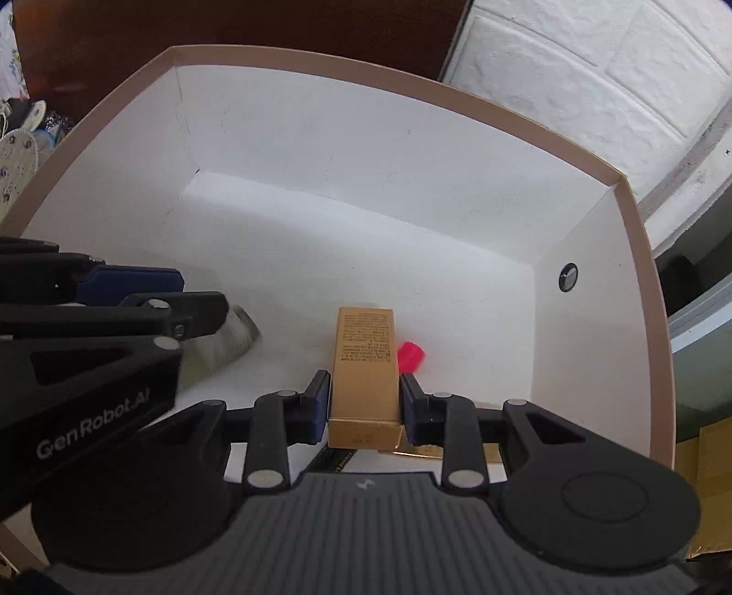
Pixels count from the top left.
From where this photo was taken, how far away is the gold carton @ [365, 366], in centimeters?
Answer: 13.8 centimeters
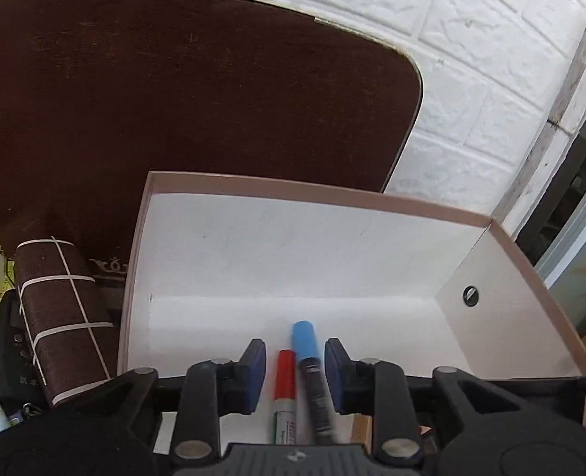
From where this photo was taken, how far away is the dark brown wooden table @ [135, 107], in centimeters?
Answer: 19.0 centimeters
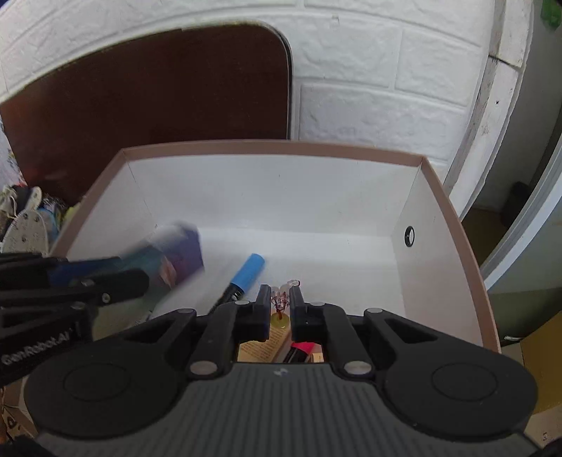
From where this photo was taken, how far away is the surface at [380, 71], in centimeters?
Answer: 21.0 centimeters
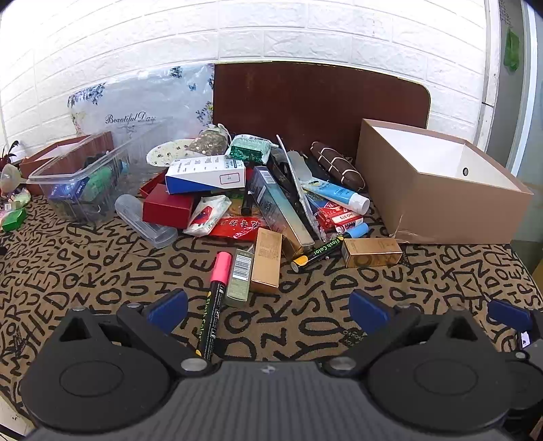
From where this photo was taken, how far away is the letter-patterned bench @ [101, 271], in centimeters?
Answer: 29.4 centimeters
